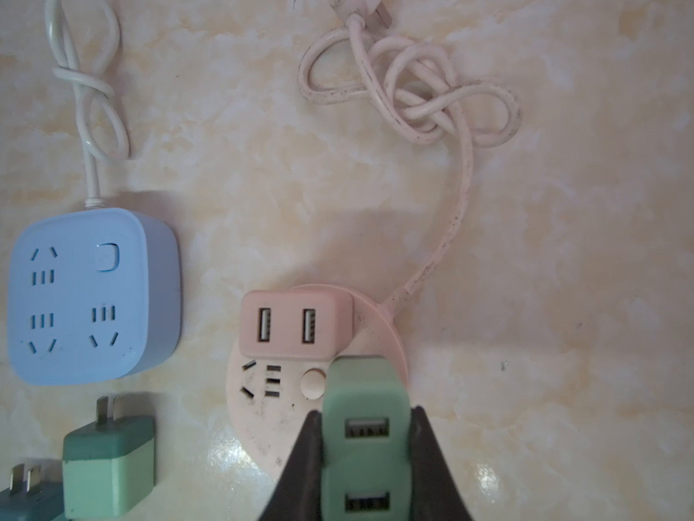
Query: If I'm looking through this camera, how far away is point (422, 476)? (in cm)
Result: 6.4cm
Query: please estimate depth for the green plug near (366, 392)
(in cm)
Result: 8.1cm
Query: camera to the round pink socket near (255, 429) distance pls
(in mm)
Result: 159mm
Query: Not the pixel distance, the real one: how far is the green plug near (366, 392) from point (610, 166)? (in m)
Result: 0.197m
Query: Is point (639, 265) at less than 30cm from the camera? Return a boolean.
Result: True
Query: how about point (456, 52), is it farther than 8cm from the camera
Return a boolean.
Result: True
